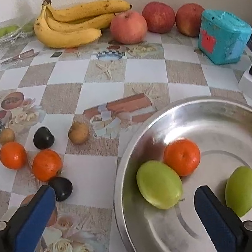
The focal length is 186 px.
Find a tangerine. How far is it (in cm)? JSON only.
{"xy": [182, 157], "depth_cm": 17.6}
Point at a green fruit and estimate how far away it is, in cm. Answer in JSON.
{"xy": [159, 184], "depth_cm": 16.2}
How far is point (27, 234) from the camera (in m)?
0.070
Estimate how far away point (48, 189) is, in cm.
10.1
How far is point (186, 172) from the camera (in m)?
0.178
